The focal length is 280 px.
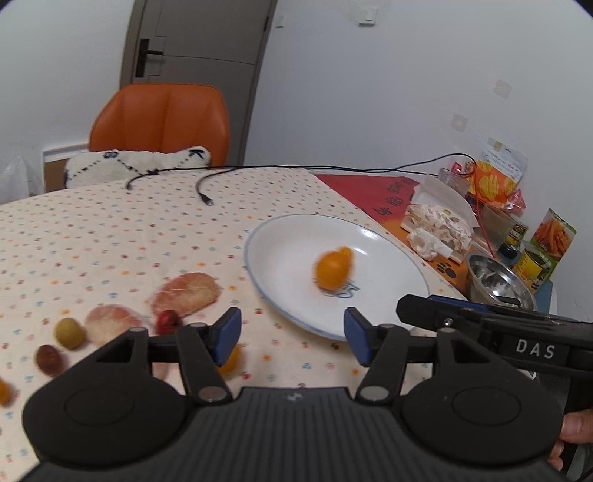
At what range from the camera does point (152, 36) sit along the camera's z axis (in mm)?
1044

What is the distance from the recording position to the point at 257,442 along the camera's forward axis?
44 millimetres

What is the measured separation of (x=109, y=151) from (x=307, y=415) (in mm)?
912

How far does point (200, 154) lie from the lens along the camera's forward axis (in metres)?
0.758

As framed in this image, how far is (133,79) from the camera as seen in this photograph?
3.751 feet

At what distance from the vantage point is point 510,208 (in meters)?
0.601

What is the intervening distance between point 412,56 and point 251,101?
118.6 centimetres

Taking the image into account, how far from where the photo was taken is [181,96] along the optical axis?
763 mm

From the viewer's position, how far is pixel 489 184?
2.093ft

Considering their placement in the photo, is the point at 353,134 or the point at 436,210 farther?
the point at 353,134

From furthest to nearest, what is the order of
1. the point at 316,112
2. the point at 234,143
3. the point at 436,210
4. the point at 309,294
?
1. the point at 234,143
2. the point at 316,112
3. the point at 436,210
4. the point at 309,294

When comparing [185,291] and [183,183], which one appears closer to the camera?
[185,291]

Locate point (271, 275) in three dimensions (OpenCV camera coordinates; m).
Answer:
(-0.025, 0.030, 0.295)

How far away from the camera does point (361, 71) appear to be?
975 millimetres

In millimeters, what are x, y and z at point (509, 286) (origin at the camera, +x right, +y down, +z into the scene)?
(360, 65, 358)

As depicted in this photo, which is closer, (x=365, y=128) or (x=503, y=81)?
(x=503, y=81)

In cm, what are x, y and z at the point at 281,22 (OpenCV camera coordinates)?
(-8.3, -139.3, 128.9)

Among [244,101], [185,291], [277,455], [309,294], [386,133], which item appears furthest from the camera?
[244,101]

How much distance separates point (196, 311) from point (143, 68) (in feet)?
5.211

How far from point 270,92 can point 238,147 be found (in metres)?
0.477

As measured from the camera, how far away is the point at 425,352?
8.7 cm

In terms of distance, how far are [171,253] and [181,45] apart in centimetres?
155.4

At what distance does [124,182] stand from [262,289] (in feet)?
1.228
